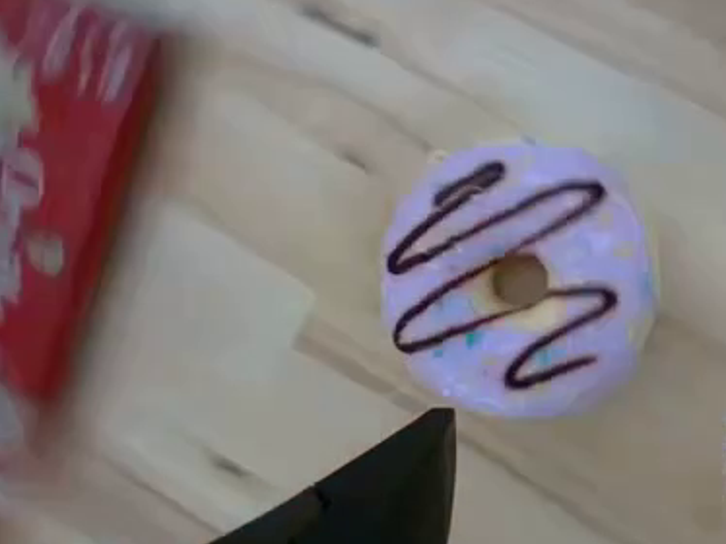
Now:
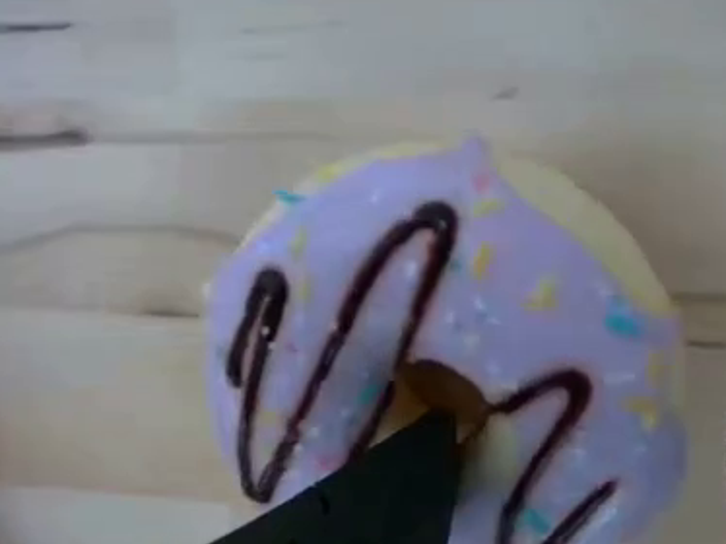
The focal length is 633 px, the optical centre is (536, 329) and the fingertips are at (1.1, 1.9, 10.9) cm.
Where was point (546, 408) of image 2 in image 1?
[587, 302]
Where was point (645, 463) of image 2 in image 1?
[616, 356]
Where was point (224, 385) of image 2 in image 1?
[421, 210]
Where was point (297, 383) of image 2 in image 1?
[454, 232]
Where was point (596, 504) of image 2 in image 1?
[582, 365]
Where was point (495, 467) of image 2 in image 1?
[540, 319]
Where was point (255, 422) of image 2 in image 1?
[416, 241]
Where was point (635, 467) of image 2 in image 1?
[611, 355]
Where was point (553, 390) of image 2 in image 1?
[596, 295]
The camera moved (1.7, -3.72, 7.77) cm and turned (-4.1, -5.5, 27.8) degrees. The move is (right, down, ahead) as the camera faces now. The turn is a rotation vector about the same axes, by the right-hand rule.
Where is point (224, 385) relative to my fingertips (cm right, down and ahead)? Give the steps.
Same point in image 1: (421, 210)
Lens distortion: small
Corrected for the turn = (421, 210) rotated by (4.1, 5.5, -27.8) degrees = (427, 220)
Shift in x = 427 - 224 = 203 px
Pixels from centre = 427 - 536 = -109 px
Depth = (focal length · move right - pixels from centre · move ahead) / shift = (633 · 1.7 - (-109) · 7.77) / 203 = (1076.1 - (-846.93)) / 203 = 1923.03 / 203 = 9.5 cm
Right of the camera = (x - centre x) · depth / focal length = (224 - 536) · 9.5 / 633 = -4.7 cm
Down from the camera = (y - centre y) · depth / focal length = (385 - 329) · 9.5 / 633 = 0.8 cm
From the fingertips = (right, down, depth) - fingertips = (-4.7, 0.8, 9.5) - (1.1, 1.9, 10.9) = (-5.8, -1.1, -1.4) cm
Between the fingers? no
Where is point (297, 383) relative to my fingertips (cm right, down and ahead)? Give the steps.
Same point in image 1: (454, 232)
Lens distortion: small
Corrected for the turn = (454, 232) rotated by (4.1, 5.5, -27.8) degrees = (466, 223)
Shift in x = 466 - 297 = 169 px
Pixels from centre = 466 - 536 = -70 px
Depth = (focal length · move right - pixels from centre · move ahead) / shift = (633 · 1.7 - (-70) · 7.77) / 169 = (1076.1 - (-543.9)) / 169 = 1620 / 169 = 9.6 cm
Right of the camera = (x - centre x) · depth / focal length = (297 - 536) · 9.6 / 633 = -3.6 cm
Down from the camera = (y - centre y) · depth / focal length = (383 - 329) · 9.6 / 633 = 0.8 cm
From the fingertips = (right, down, depth) - fingertips = (-3.6, 0.8, 9.6) - (1.1, 1.9, 10.9) = (-4.7, -1.1, -1.3) cm
Between the fingers? maybe
